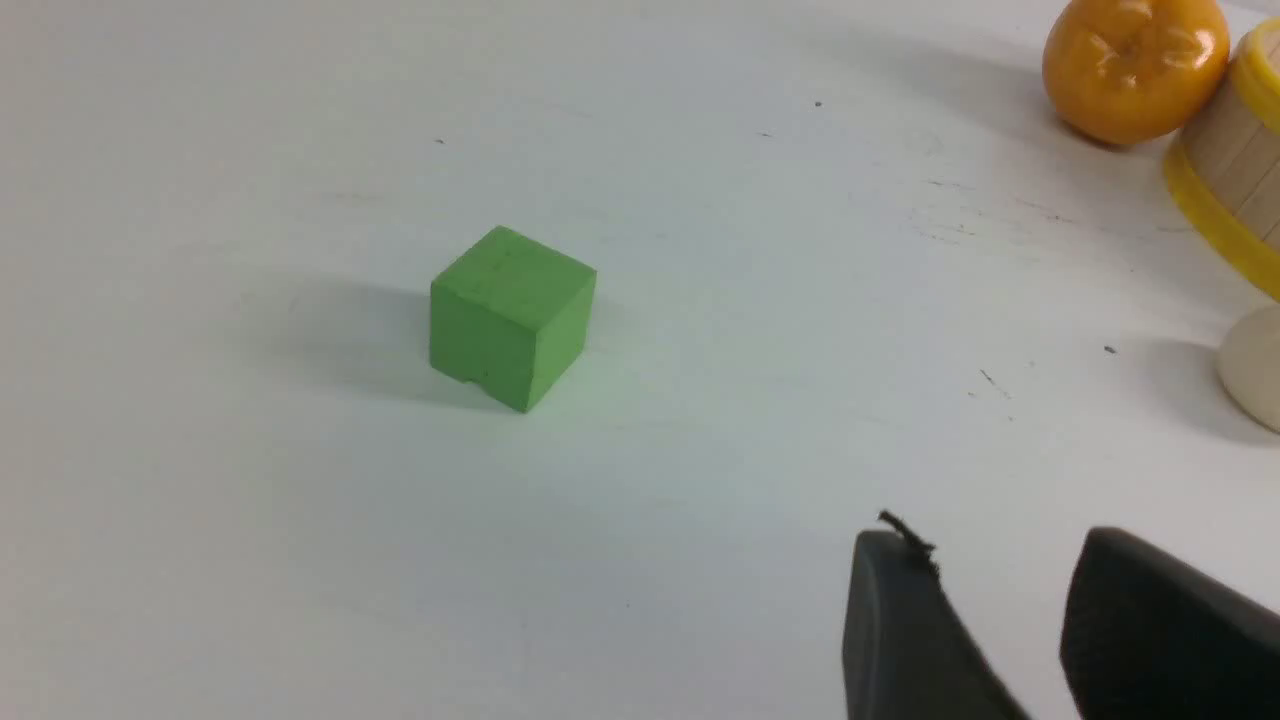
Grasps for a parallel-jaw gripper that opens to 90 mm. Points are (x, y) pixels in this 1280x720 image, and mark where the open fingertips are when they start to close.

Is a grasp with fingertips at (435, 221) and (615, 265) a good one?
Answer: No

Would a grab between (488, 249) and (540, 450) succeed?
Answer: Yes

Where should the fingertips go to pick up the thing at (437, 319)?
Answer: [[420, 303], [600, 381]]

